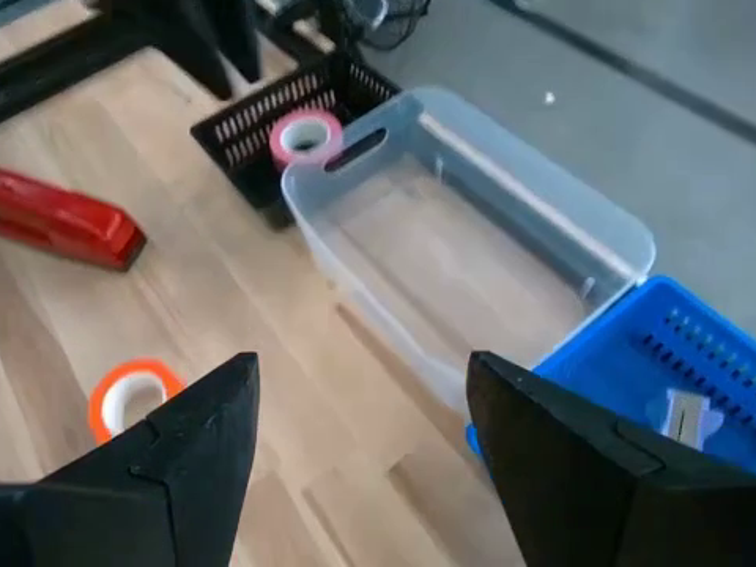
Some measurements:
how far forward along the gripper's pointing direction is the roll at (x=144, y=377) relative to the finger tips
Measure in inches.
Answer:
7.9 inches
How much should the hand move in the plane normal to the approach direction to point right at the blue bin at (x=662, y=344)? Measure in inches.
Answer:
7.7 inches to the right, 3.4 inches down
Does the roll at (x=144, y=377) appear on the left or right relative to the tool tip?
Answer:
left
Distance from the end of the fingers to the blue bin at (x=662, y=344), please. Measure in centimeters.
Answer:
27.9 centimeters
